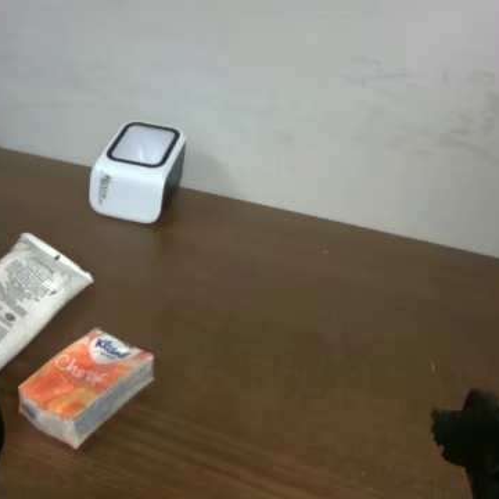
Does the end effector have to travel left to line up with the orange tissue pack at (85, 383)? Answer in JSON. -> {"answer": true}
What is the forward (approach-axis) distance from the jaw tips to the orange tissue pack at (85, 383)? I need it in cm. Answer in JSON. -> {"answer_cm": 14.9}
